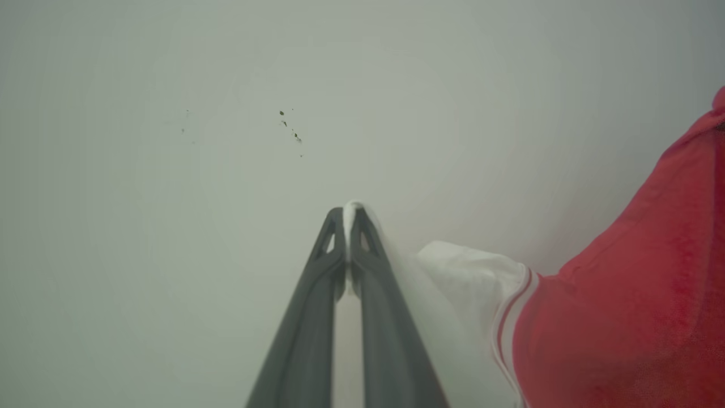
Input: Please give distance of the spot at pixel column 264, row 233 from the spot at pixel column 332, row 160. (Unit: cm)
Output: 11.9 cm
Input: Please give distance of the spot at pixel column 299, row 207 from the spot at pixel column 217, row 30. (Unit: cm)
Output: 20.5 cm
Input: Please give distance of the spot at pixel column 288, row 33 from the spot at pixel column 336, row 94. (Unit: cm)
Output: 8.1 cm
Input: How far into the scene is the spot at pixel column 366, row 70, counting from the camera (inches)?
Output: 13.1 in
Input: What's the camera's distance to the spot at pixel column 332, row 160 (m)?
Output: 0.341 m
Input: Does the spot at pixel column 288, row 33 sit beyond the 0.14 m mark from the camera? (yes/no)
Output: Yes
